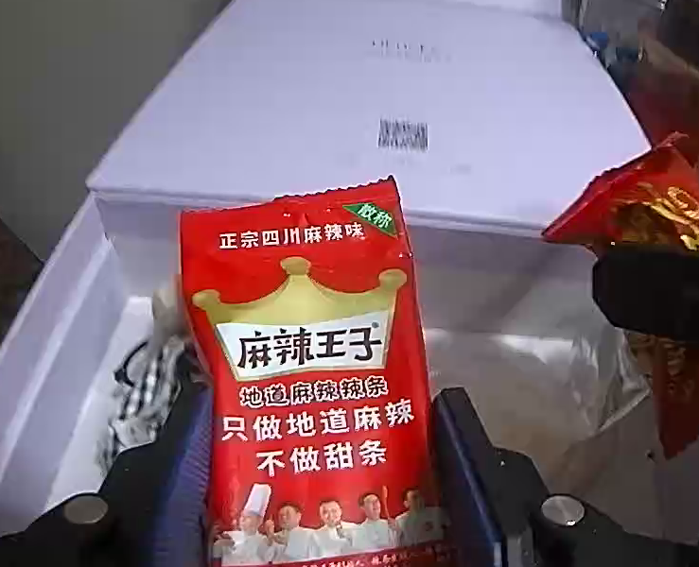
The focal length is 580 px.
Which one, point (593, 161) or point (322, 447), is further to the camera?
point (593, 161)

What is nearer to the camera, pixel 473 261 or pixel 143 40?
pixel 473 261

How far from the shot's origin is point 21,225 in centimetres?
68.3

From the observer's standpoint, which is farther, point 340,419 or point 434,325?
point 434,325

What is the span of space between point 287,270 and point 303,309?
0.01 meters

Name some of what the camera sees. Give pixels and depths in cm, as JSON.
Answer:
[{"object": "black-and-white checked cloth", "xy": [140, 383], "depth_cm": 14.3}, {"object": "open white box", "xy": [17, 365], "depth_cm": 15.2}, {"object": "red spicy-strip snack packet", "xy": [320, 420], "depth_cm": 11.7}]

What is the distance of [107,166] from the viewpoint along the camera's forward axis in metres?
0.20

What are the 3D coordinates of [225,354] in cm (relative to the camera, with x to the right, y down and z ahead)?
(-2.7, 1.6, 12.4)

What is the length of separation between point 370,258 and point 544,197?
0.09m

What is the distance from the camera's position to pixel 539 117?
0.23 meters

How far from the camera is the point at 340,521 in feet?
0.35

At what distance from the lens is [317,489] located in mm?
109

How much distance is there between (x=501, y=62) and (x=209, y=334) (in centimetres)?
22.0

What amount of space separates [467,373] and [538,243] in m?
0.06

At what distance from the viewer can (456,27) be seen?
0.30 m

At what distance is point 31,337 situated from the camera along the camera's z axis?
6.27 inches

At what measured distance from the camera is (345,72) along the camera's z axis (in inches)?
10.03

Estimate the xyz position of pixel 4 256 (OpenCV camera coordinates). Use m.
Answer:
(-0.393, -0.026, 0.579)
